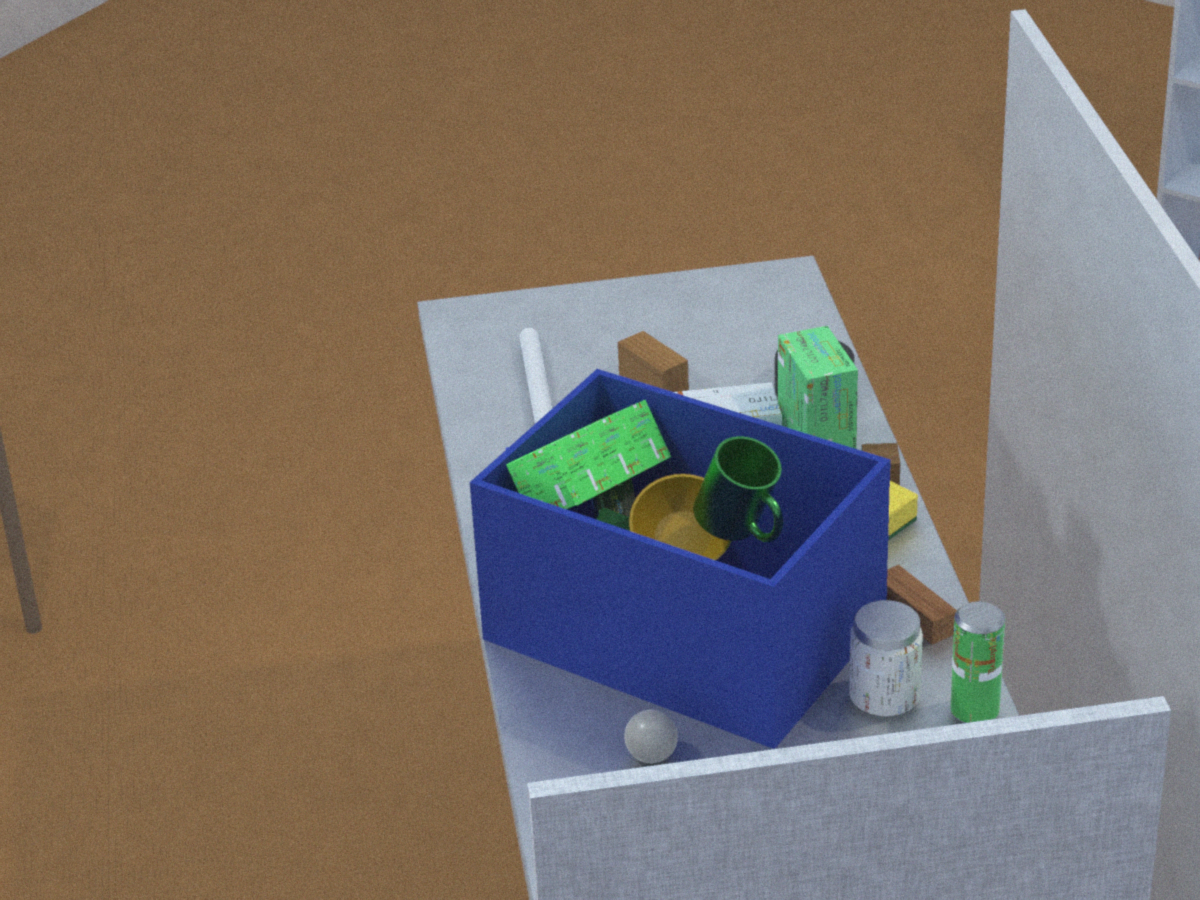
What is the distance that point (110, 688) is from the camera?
4321 mm

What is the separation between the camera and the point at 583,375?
3392 mm

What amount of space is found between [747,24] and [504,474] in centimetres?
363.6

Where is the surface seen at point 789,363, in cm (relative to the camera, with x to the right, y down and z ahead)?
(22.9, -10.4, 312.2)

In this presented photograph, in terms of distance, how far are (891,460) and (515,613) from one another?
53.4cm

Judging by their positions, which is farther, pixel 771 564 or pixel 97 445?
pixel 97 445

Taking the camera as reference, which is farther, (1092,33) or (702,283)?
(1092,33)

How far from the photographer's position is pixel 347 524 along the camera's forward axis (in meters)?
4.676

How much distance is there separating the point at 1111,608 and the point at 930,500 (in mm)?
1325

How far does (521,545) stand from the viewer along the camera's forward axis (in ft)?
9.279

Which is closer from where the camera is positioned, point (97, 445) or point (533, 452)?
point (533, 452)

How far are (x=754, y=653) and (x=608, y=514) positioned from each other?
282 mm

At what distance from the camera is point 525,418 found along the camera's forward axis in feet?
10.875

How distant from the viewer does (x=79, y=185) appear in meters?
5.774

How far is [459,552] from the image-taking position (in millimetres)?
4592

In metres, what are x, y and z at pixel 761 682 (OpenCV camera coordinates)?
(0.170, 0.245, 2.730)

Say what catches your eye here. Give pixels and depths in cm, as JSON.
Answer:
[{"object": "mug", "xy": [739, 491], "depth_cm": 276.5}]

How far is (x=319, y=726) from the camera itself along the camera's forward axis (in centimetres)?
421.9
